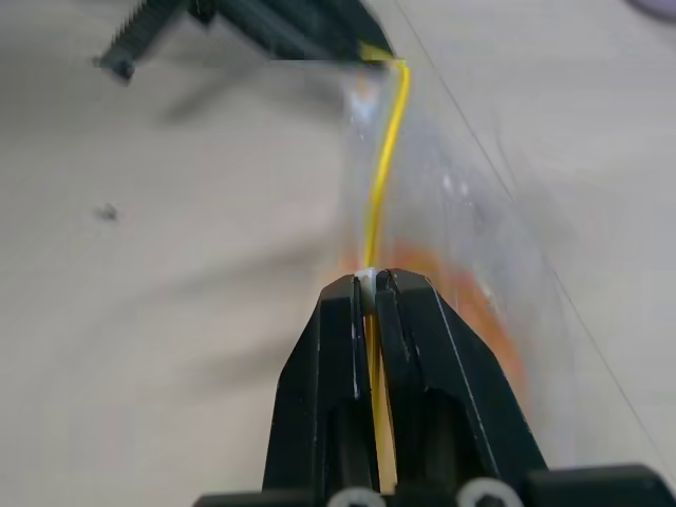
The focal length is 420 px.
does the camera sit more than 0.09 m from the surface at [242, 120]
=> yes
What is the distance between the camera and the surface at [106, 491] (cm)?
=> 13.7
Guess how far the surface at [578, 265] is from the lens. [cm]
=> 22.7
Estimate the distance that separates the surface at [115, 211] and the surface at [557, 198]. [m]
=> 0.231
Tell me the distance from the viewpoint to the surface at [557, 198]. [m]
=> 0.241
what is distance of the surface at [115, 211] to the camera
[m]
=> 0.173
